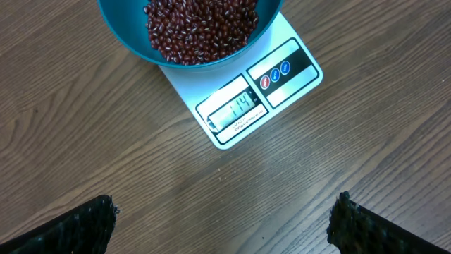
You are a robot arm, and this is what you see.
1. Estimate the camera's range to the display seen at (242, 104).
around 26.8 centimeters
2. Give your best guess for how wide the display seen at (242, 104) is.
around 2.1 centimeters
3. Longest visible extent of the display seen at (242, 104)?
around 5.2 centimeters
